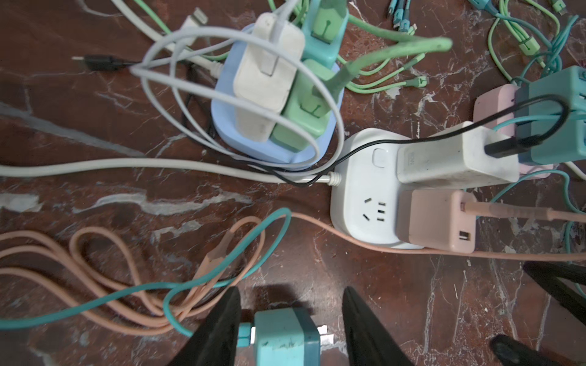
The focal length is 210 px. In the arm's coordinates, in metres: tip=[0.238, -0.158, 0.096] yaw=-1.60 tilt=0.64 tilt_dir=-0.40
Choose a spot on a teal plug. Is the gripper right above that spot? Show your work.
Teal plug: pixel (285, 335)
Going straight down, the gripper lands at: (263, 258)
Error right in the picture ≈ 0.011 m
Error up in the picture ≈ -0.043 m
Picture right, in the arm's axes = (cos(yaw), sin(yaw)) = (cos(-1.60), sin(-1.60)) = (-0.029, -1.000)
Picture up, in the arm's axes = (-sin(yaw), cos(yaw)) = (1.000, -0.029)
Move = error right × picture right + error up × picture up = 0.011 × (-0.029, -1.000) + (-0.043) × (1.000, -0.029) = (-0.043, -0.010) m
New position = tip + move = (0.238, -0.158) + (-0.043, -0.010) = (0.195, -0.168) m
Length of the move = √((-0.043)² + (-0.010)²) = 0.044 m
Lined up (within 0.02 m)? 0.044 ≥ 0.02, so no
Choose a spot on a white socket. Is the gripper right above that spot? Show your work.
White socket: pixel (358, 196)
Going straight down, the gripper lands at: (263, 258)
Error right in the picture ≈ 0.077 m
Error up in the picture ≈ 0.049 m
Picture right, in the arm's axes = (cos(yaw), sin(yaw)) = (cos(-1.60), sin(-1.60)) = (-0.029, -1.000)
Picture up, in the arm's axes = (-sin(yaw), cos(yaw)) = (1.000, -0.029)
Move = error right × picture right + error up × picture up = 0.077 × (-0.029, -1.000) + 0.049 × (1.000, -0.029) = (0.047, -0.078) m
New position = tip + move = (0.238, -0.158) + (0.047, -0.078) = (0.285, -0.236) m
Length of the move = √(0.047² + (-0.078)²) = 0.091 m
Lined up (within 0.02 m)? 0.091 ≥ 0.02, so no
